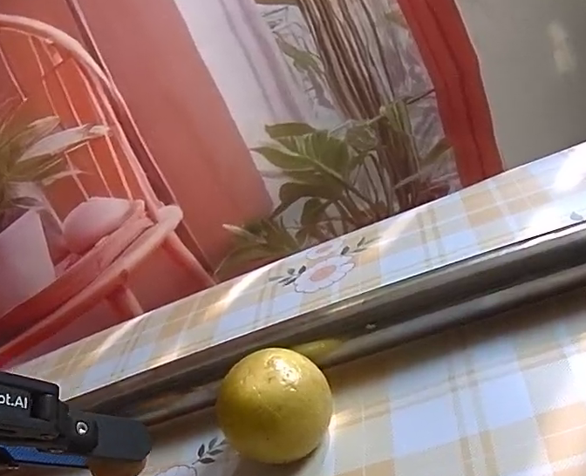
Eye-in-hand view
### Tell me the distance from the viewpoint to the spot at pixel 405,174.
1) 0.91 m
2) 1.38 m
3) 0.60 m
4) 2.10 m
1) 0.91 m

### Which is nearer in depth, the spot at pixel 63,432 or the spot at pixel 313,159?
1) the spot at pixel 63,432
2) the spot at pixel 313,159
1) the spot at pixel 63,432

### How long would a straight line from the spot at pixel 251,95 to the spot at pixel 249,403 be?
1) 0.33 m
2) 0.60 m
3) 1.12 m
2) 0.60 m

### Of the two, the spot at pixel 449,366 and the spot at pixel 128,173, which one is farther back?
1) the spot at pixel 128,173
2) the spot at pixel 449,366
1) the spot at pixel 128,173

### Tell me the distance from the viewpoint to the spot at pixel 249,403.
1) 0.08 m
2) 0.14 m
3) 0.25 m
3) 0.25 m

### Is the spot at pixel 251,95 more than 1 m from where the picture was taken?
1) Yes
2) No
2) No

